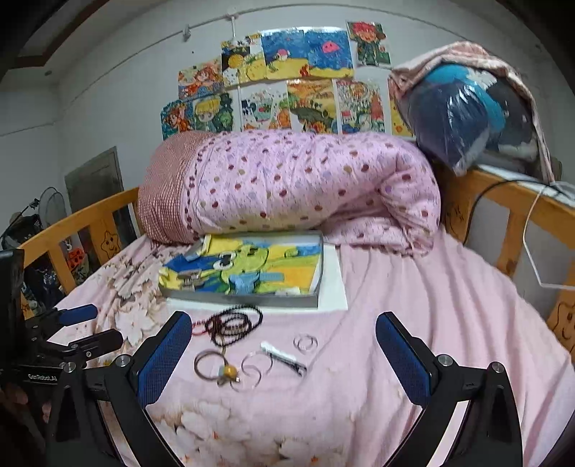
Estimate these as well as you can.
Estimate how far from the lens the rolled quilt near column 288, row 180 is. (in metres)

0.504 metres from the camera.

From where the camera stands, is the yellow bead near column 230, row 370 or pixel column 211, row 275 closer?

The yellow bead near column 230, row 370 is in front.

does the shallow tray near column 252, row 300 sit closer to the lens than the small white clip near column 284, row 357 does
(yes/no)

No.

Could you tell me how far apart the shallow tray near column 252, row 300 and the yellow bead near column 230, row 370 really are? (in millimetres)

About 151 millimetres, straight-line.

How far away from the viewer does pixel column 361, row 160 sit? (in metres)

0.436 metres, roughly.

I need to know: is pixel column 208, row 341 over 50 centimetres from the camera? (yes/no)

No.

